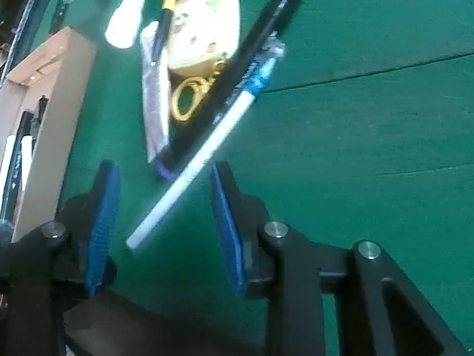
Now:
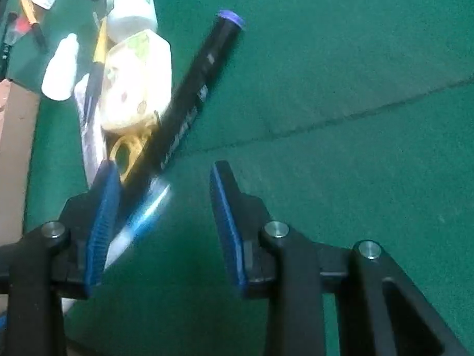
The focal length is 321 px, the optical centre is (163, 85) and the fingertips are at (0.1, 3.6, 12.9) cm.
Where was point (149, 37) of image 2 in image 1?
out of view
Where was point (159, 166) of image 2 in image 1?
[224, 105]
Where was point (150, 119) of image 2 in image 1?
[219, 60]
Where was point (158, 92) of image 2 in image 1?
[226, 37]
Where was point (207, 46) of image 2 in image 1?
out of view
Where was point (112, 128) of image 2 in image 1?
[179, 67]
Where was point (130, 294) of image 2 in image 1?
[174, 243]
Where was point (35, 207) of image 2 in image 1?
[82, 154]
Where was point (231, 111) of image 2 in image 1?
[296, 57]
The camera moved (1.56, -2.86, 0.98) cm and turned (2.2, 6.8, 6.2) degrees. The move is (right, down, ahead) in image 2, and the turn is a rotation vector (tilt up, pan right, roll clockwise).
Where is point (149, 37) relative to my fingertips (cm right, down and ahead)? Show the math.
Same point in image 1: out of view, so can't triangulate
Depth ≈ 19.6 cm
Right of the camera = (x - centre x) · depth / focal length = (149 - 163) · 19.6 / 321 = -0.9 cm
Down from the camera = (y - centre y) · depth / focal length = (37 - 85) · 19.6 / 321 = -2.9 cm
From the fingertips = (right, down, depth) - fingertips = (-0.9, -2.9, 19.6) - (0.1, 3.6, 12.9) = (-1.0, -6.5, 6.7) cm
Would closing now pinch that exact spot? no
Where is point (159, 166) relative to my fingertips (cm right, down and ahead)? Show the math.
Same point in image 1: (224, 105)
Lens distortion: small
Corrected for the turn = (224, 105) rotated by (-2.2, -6.8, -6.2) degrees = (188, 112)
Parallax in y = 112 - 166 = -54 px
Pixels from centre = 112 - 85 = 27 px
Depth = (focal length · move down - pixels from centre · move ahead) / parallax = (321 · (-2.86) - 27 · 0.98) / (-54) = (-918.06 - 26.46) / (-54) = -944.52 / (-54) = 17.5 cm
Right of the camera = (x - centre x) · depth / focal length = (159 - 163) · 17.5 / 321 = -0.2 cm
Down from the camera = (y - centre y) · depth / focal length = (166 - 85) · 17.5 / 321 = 4.4 cm
From the fingertips = (right, down, depth) - fingertips = (-0.2, 4.4, 17.5) - (0.1, 3.6, 12.9) = (-0.3, 0.8, 4.6) cm
Would closing now pinch that exact spot? no
